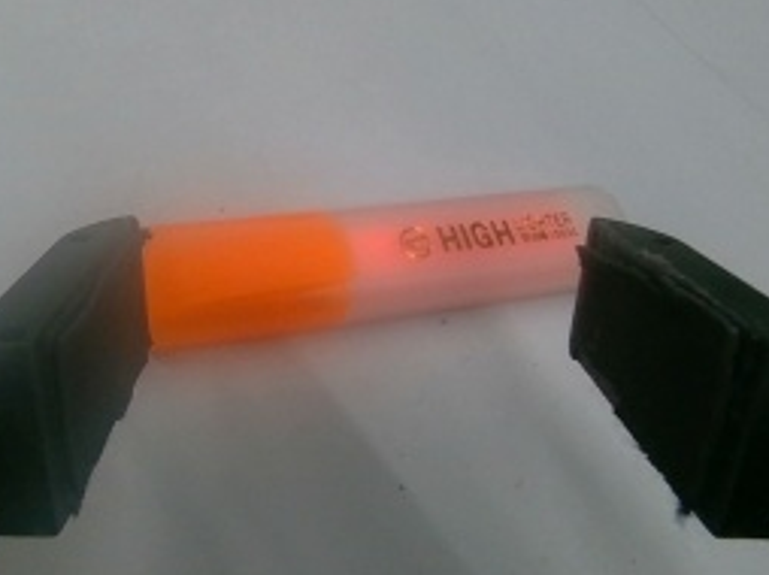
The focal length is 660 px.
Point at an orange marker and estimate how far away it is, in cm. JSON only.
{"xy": [283, 273], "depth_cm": 12.7}
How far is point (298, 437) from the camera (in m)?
0.13
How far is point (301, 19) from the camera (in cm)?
18.6
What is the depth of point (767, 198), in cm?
20.5
